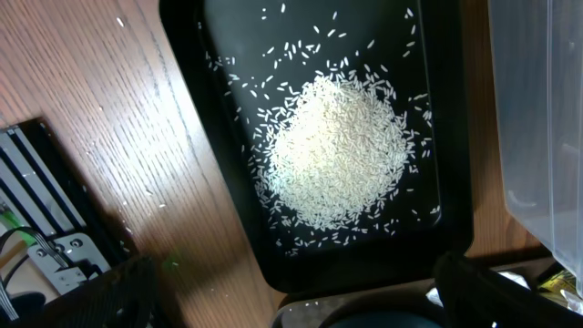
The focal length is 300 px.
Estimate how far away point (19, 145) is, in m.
0.254
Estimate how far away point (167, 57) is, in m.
0.237
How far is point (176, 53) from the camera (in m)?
0.216
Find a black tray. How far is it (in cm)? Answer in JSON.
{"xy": [385, 259], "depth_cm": 29.7}
